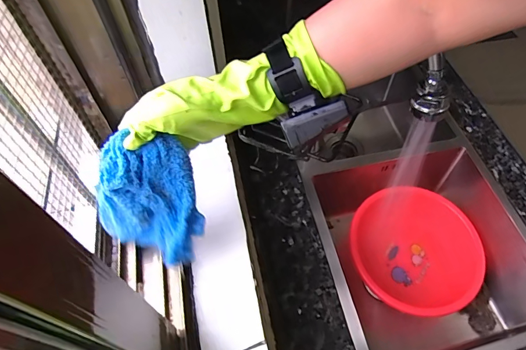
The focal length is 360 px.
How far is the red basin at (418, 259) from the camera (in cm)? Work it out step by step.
Edge pixels: (350, 249), (484, 249)
True size ≈ 29.8 cm
Size in the image = 484 − 350 = 134 px
Depth = focal length × true size ÷ size in the image = 360 × 29.8 ÷ 134 = 80.1 cm
